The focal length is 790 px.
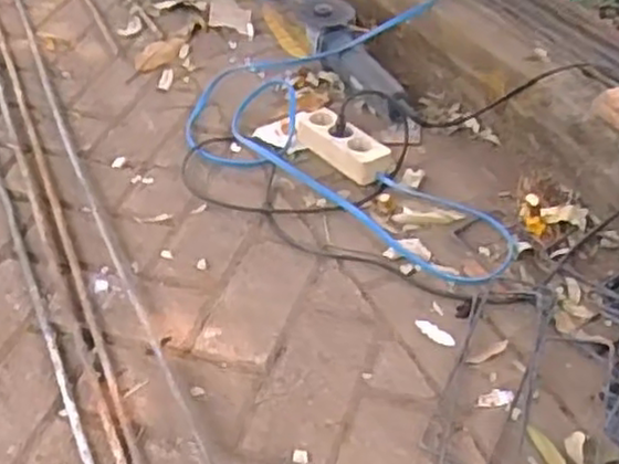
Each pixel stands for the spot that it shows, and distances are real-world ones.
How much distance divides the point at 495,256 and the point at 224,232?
13.69 inches

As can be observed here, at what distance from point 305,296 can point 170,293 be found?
163 mm

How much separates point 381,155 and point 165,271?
1.050 ft

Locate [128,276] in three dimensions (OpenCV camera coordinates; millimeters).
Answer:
(-223, 55, 979)

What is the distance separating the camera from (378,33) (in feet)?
3.95

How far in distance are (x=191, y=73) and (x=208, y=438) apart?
68.7 centimetres

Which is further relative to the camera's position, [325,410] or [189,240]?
[189,240]

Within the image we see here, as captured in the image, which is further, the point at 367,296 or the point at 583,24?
the point at 583,24

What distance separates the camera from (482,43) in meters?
1.09

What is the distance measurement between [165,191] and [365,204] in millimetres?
280

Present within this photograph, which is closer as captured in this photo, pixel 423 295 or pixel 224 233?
pixel 423 295

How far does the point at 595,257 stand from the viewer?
931 millimetres

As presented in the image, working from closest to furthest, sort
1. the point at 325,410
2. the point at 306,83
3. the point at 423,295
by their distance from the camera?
the point at 325,410, the point at 423,295, the point at 306,83

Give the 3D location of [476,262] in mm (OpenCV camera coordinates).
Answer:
(200, 36, 940)

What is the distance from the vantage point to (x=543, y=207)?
974mm

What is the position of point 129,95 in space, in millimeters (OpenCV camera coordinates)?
(-286, -218, 1266)

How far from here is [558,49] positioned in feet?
3.44

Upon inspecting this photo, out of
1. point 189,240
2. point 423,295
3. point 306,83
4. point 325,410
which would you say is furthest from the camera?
point 306,83

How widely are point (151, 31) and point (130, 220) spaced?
0.47 m

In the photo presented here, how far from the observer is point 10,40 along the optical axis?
1408mm

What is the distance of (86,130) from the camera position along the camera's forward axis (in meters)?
1.21

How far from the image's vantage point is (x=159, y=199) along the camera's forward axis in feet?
3.57

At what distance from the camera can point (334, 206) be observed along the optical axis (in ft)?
3.41
